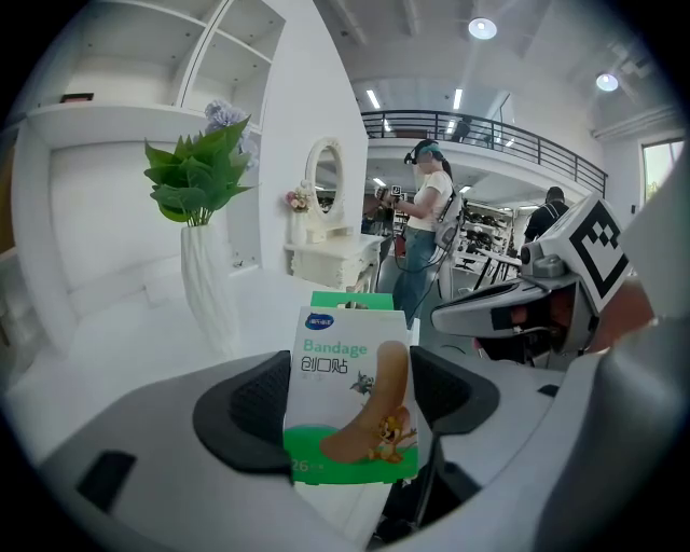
Of the upright bandage box at pixel column 350, row 387 and the point at column 345, row 124, the one sitting further away is the point at column 345, row 124.
The point at column 337, row 196 is at a depth of 149.5 cm.
In camera coordinates, the point at column 283, row 145 has a depth of 77.5 cm.
distance from the point at column 454, row 329 to the upright bandage box at pixel column 350, row 387 is roughly 11.5 cm
Along the camera's viewing axis, the point at column 244, row 321 is 31.8 cm out.
In this image, the depth of the point at column 267, row 215 is roughly 84.2 cm.
Of the point at column 454, row 329 and the point at column 195, row 265, the more remote from the camera is the point at column 195, row 265.
The distance separating the point at column 195, row 265 and the point at column 267, row 215 is roughly 78.3 cm.
